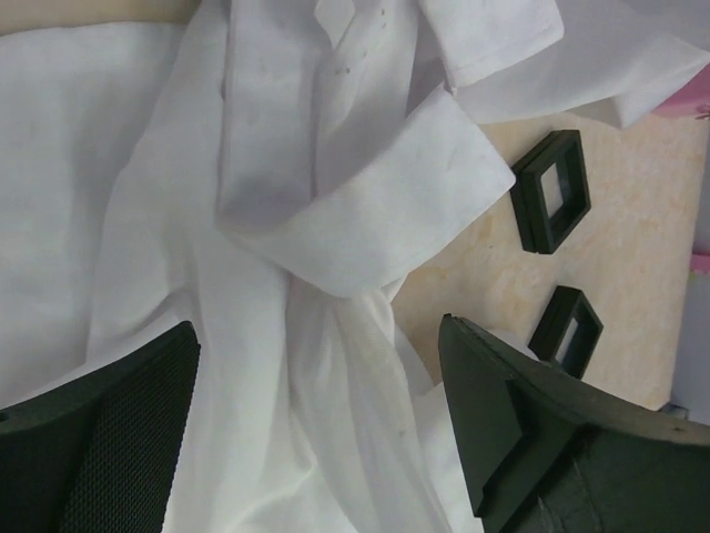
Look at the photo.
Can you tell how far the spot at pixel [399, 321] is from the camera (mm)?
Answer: 304 millimetres.
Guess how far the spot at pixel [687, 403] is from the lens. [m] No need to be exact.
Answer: 0.72 metres.
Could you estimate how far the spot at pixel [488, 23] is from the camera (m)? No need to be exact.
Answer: 0.18 metres.
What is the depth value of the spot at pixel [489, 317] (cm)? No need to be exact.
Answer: 37 centimetres.
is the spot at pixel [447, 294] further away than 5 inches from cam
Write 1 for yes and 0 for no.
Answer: 1
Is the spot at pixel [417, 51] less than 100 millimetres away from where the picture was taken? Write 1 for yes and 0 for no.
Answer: 0
